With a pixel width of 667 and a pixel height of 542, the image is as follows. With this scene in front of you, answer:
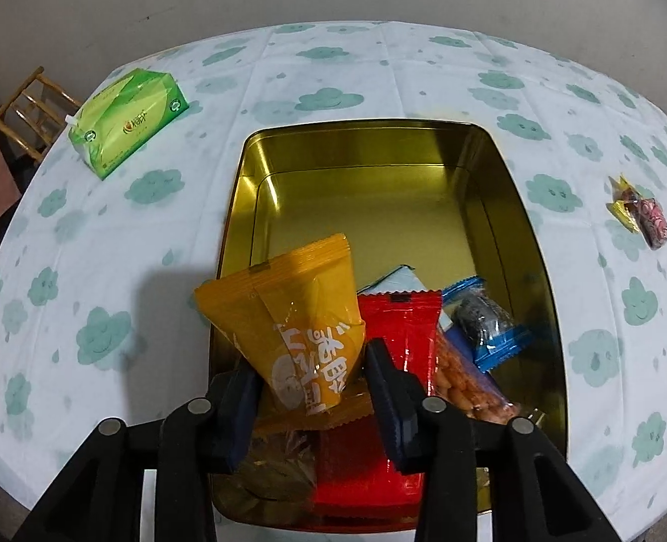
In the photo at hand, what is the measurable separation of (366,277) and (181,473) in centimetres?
16.6

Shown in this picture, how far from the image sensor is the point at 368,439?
0.120 m

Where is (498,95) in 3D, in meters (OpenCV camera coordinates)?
(0.201, -0.207, 0.288)

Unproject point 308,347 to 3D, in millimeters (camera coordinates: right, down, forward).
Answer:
(-8, 25, 97)

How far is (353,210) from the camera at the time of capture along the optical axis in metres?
0.224

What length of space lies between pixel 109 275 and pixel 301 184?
18.1 centimetres

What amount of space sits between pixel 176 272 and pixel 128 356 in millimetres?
74

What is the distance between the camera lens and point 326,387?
10.0 centimetres

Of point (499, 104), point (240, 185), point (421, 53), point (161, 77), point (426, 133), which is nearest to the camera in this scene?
point (240, 185)

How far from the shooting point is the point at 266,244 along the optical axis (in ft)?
0.706

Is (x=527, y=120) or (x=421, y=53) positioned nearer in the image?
(x=527, y=120)

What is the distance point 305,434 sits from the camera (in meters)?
0.123

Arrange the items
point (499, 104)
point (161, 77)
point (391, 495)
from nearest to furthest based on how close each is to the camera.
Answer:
point (391, 495)
point (161, 77)
point (499, 104)

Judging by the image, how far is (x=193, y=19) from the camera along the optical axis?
78.9 cm

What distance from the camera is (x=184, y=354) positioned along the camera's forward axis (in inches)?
7.28

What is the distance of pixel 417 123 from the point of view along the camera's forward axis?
196 mm

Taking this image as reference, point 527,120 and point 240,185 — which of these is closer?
point 240,185

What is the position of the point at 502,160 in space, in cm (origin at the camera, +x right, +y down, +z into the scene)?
(11.4, -7.3, 17.5)

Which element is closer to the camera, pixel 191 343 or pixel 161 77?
pixel 191 343

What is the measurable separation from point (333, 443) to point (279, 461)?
0.026 m

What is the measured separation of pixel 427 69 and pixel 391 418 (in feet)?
1.260

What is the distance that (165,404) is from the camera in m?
0.171

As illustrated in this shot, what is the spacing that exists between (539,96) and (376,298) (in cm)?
38.0
